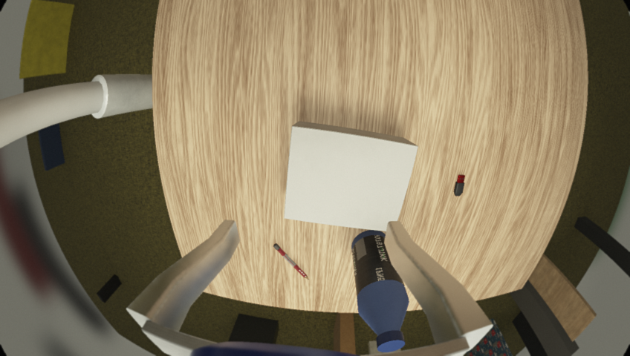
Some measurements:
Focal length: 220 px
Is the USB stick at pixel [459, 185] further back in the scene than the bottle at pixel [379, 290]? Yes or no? yes
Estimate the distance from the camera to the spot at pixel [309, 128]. 23.6 cm
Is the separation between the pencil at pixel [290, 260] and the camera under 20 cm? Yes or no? no
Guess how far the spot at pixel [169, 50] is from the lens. 25.6 cm
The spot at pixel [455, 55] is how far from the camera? 23.6 cm
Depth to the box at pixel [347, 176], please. 25.1 cm
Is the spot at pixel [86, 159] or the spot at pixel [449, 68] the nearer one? the spot at pixel [449, 68]
